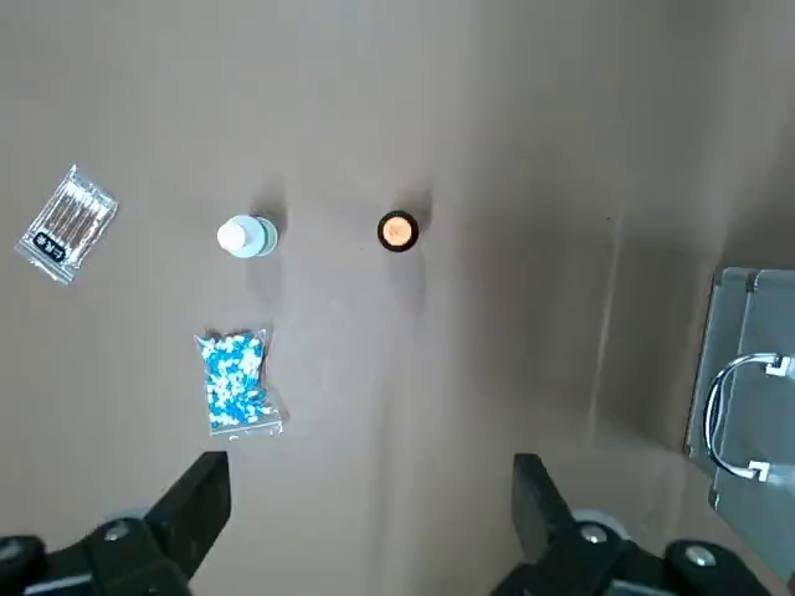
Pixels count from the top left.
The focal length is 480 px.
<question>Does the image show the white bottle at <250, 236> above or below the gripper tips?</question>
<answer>above</answer>
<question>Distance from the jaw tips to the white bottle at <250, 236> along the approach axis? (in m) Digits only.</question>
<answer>0.366</answer>
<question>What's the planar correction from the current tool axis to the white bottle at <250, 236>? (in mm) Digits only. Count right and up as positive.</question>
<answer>[-157, 77]</answer>
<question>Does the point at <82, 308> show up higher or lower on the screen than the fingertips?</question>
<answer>higher</answer>
